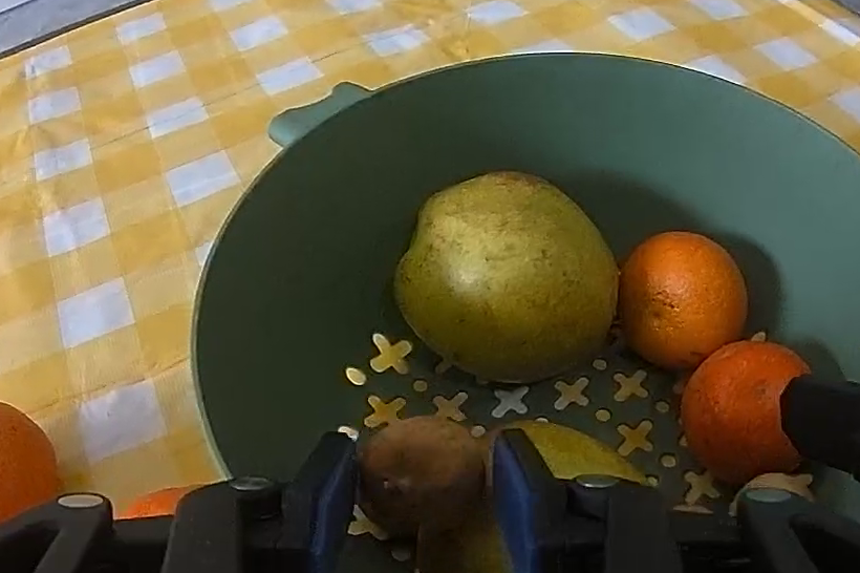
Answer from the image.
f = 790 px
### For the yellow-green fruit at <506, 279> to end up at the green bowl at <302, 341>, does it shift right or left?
left

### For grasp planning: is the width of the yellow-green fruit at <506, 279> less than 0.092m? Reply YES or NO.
YES

